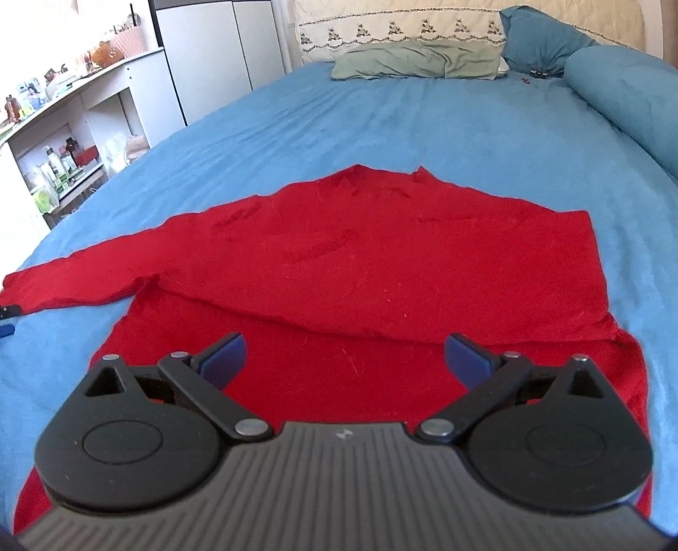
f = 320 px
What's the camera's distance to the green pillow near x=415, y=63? 91.5 centimetres.
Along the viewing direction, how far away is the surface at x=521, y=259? 24.5 centimetres.
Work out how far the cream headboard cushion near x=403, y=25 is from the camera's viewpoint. 107.8 centimetres.
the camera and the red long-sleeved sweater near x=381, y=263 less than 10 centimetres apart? No.
